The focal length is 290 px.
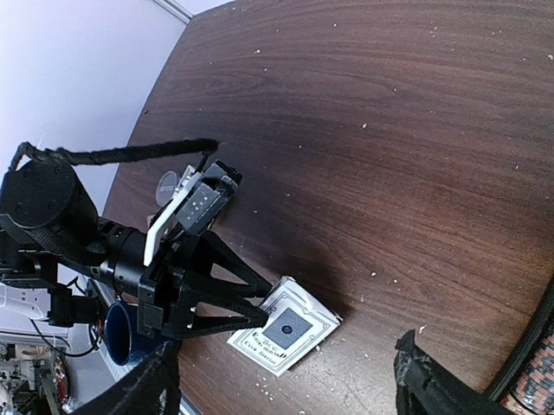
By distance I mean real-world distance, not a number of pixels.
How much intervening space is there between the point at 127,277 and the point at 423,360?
8.45 inches

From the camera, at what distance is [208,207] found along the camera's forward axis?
19.3 cm

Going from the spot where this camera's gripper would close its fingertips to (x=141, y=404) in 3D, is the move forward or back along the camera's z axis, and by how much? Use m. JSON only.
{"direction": "back", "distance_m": 0.030}

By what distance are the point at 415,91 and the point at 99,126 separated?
0.69 m

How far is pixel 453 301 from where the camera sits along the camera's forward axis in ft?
0.67

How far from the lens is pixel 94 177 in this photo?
0.63 metres

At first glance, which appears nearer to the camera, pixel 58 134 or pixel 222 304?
pixel 222 304

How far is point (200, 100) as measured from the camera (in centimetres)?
49.2

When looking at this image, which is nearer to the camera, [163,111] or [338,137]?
[338,137]

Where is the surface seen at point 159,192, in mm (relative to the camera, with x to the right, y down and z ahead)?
(-210, -23, 478)

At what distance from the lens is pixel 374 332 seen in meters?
0.23

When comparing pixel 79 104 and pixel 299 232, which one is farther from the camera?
pixel 79 104

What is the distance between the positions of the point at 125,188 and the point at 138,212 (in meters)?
0.10

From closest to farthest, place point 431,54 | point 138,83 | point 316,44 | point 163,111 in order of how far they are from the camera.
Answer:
point 431,54 < point 316,44 < point 163,111 < point 138,83

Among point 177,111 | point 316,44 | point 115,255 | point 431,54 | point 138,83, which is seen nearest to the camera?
point 115,255

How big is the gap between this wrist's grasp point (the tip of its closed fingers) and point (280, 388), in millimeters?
227

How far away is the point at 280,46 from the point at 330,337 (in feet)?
1.32

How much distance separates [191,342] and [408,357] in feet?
1.16

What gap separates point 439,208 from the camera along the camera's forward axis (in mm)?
230

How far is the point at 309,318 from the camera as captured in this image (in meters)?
0.25

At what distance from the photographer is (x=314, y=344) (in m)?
0.25

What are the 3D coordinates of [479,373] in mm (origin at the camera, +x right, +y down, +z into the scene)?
(161, 135, 173)

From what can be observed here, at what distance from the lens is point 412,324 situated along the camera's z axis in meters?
0.22

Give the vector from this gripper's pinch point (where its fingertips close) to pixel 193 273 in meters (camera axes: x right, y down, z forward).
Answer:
(-0.067, -0.004, 0.117)

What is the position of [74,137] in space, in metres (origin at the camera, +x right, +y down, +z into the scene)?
(-0.501, -0.165, 0.579)

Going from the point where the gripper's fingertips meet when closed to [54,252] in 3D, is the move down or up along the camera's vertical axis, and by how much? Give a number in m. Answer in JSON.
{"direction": "up", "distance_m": 0.020}

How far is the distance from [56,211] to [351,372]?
0.888ft
